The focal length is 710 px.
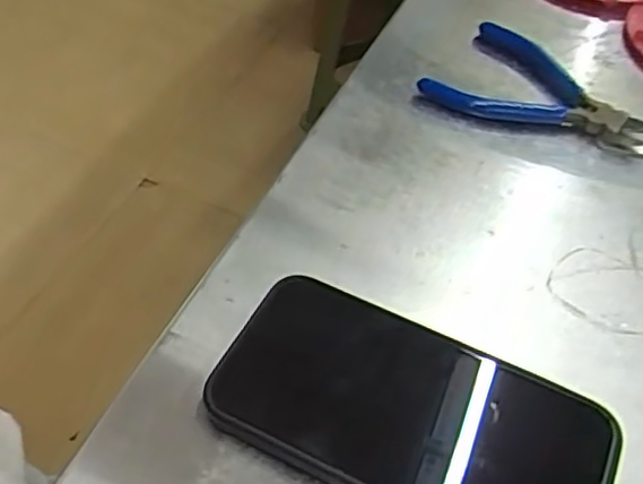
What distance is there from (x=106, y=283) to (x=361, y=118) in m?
0.84

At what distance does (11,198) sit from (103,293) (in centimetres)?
23.2

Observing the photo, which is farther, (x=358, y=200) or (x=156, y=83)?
(x=156, y=83)

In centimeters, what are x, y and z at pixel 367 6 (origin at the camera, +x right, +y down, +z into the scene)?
(7.9, -40.3, 121.5)

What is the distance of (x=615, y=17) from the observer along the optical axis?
1.547ft

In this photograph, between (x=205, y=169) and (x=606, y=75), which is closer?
(x=606, y=75)

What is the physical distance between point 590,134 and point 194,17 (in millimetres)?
1247

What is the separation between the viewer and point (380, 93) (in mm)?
412

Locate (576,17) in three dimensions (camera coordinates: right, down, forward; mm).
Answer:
(172, -151, 476)

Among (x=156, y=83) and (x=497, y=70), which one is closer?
(x=497, y=70)

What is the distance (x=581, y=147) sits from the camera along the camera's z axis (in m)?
0.39

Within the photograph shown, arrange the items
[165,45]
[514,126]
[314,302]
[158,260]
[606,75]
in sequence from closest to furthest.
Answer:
[314,302], [514,126], [606,75], [158,260], [165,45]

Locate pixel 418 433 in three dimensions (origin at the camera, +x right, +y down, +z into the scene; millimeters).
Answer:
(36, 70, 259)

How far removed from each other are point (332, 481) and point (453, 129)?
0.689 ft

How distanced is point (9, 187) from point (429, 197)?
101.8 cm

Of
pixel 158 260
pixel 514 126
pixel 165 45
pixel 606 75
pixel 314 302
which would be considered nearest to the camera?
pixel 314 302

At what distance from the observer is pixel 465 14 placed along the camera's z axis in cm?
46.3

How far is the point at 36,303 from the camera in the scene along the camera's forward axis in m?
1.12

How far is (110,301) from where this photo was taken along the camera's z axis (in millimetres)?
1127

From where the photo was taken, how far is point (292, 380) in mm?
278

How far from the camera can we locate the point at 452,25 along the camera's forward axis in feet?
1.51

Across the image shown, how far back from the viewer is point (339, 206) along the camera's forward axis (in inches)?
13.75

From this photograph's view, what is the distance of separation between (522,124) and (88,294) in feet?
2.92
